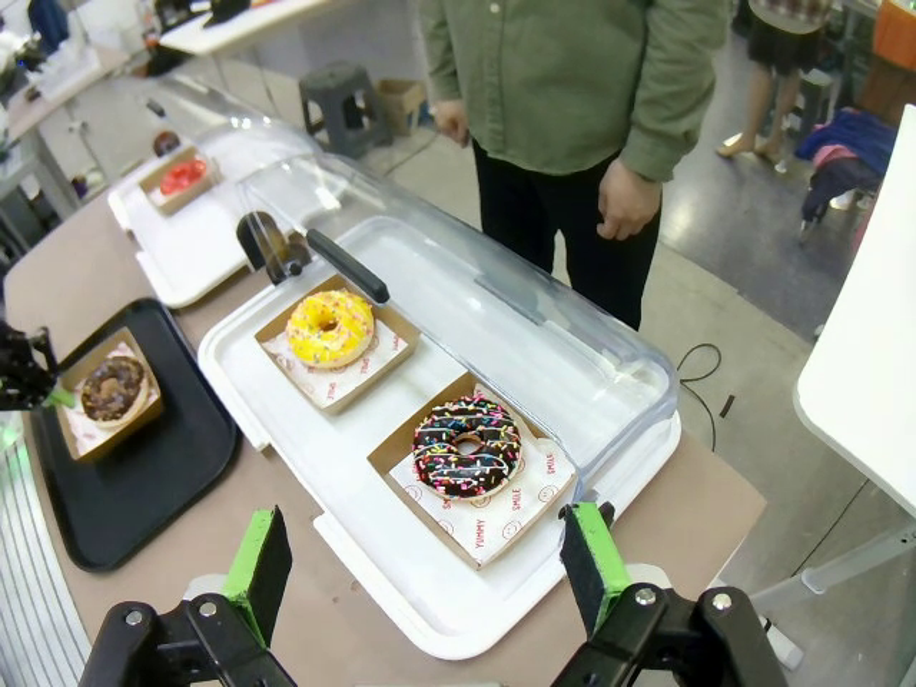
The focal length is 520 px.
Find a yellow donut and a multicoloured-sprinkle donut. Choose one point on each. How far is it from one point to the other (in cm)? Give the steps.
Yellow donut: pixel (332, 325), depth ≈ 53.3 cm
Multicoloured-sprinkle donut: pixel (473, 418), depth ≈ 43.4 cm
Gap across the image ≈ 16.7 cm
Depth gap = 53.3 - 43.4 = 9.9 cm
Straight-line distance = √(gap across the image² + depth gap²) = √(16.7² + 9.9²) = 19.4 cm
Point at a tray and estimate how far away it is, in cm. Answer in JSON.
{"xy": [112, 504], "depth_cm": 46.6}
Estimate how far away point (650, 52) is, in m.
0.49
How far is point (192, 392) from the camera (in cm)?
53.6
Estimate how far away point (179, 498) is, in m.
0.46
